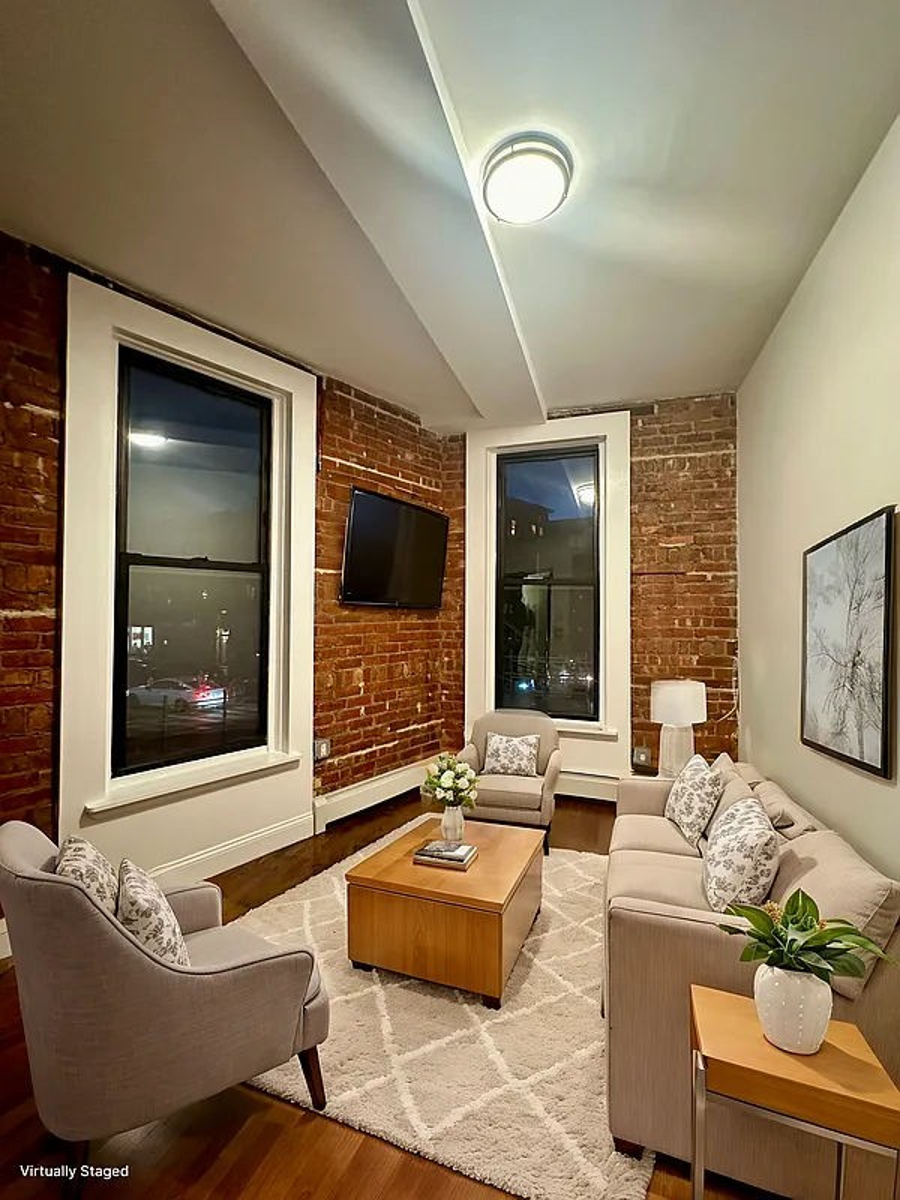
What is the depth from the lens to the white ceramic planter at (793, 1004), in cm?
138.7
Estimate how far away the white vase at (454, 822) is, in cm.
299.0
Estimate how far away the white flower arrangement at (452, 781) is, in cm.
299.6
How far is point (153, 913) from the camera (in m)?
1.647
